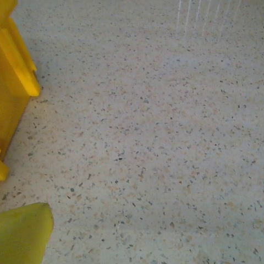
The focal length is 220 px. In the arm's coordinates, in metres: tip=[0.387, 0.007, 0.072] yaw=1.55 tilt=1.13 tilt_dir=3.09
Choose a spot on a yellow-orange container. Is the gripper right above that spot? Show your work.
Yellow-orange container: at (0, 82)
Where the gripper would land: (152, 244)
Gap right in the picture ≈ -0.119 m
Gap up in the picture ≈ 0.101 m
Picture right, in the arm's axes = (cos(yaw), sin(yaw)) = (cos(1.55), sin(1.55)) = (0.021, 1.000)
Picture up, in the arm's axes = (-sin(yaw), cos(yaw)) = (-1.000, 0.021)
Move = gap right × picture right + gap up × picture up = -0.119 × (0.021, 1.000) + 0.101 × (-1.000, 0.021) = (-0.103, -0.117) m
Target = tip + move = (0.387, 0.007) + (-0.103, -0.117) = (0.284, -0.110) m
Length of the move = √((-0.103)² + (-0.117)²) = 0.156 m
Lined up (within 0.02 m)? 0.156 ≥ 0.02, so no
